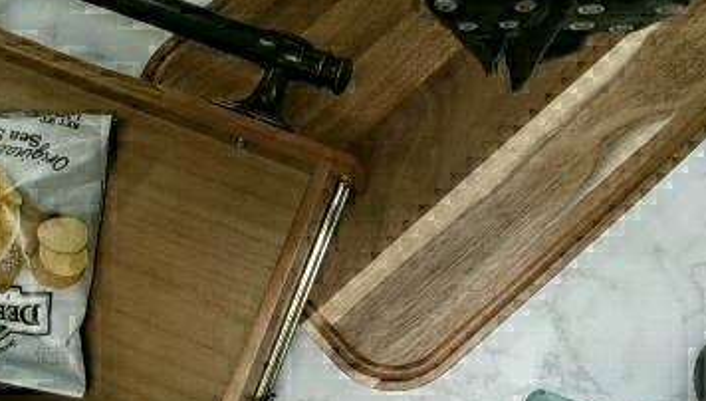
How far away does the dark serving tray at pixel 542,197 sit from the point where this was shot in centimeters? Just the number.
42.4

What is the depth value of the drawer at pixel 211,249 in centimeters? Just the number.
42.6

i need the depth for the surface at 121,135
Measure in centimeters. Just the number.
43.9

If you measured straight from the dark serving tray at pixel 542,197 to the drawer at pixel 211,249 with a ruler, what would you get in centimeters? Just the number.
23.2

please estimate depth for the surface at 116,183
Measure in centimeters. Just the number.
43.7

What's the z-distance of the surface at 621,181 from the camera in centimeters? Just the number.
41.9

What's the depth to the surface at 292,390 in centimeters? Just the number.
43.3

